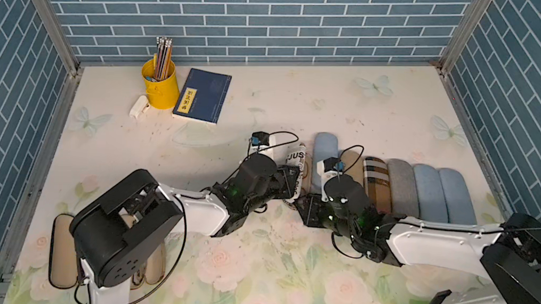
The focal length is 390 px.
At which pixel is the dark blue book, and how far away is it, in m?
(202, 96), 1.135 m
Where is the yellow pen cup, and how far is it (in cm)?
(161, 94), 106.3 cm
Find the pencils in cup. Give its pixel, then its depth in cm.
(164, 46), 104.2 cm
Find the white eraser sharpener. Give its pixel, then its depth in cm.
(142, 105), 108.5 cm
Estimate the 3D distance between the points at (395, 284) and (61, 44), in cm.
109.1
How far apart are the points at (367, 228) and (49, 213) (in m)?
0.72
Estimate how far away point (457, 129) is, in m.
1.09
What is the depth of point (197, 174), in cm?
99.1
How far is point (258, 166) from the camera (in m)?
0.72
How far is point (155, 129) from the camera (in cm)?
107.8
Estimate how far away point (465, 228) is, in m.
0.55
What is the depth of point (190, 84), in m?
1.17
